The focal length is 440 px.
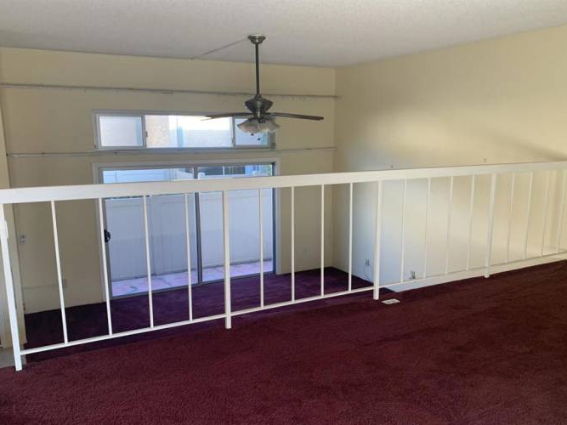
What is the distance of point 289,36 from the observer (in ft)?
15.4

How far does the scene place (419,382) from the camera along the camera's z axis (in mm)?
1971

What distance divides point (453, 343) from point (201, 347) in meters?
1.34

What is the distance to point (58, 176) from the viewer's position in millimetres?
5849

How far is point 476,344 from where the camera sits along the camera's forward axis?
2.33 metres

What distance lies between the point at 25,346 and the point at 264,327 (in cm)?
384

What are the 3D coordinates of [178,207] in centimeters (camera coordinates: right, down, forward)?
(-163, -7, 685)

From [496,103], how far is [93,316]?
221 inches

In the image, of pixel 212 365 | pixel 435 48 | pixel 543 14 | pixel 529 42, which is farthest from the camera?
pixel 435 48

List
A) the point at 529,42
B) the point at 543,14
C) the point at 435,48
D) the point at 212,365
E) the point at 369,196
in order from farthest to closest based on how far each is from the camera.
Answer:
the point at 369,196
the point at 435,48
the point at 529,42
the point at 543,14
the point at 212,365

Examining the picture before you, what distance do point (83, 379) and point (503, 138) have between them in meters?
4.56

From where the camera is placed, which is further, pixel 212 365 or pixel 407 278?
pixel 407 278

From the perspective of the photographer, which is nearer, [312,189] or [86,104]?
[86,104]

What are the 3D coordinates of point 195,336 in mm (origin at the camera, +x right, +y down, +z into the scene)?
(-485, 686, 2445)

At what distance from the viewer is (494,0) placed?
328 centimetres

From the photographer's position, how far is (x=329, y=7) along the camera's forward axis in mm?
3495

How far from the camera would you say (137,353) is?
2.27 m

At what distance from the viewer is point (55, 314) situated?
5.90 metres

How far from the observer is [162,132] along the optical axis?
6.45 m

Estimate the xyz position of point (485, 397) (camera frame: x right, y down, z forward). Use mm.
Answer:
(858, 784, 1853)

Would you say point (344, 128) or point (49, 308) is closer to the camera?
point (49, 308)

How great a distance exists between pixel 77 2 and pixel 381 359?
11.0 feet

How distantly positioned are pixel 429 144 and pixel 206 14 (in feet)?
11.0
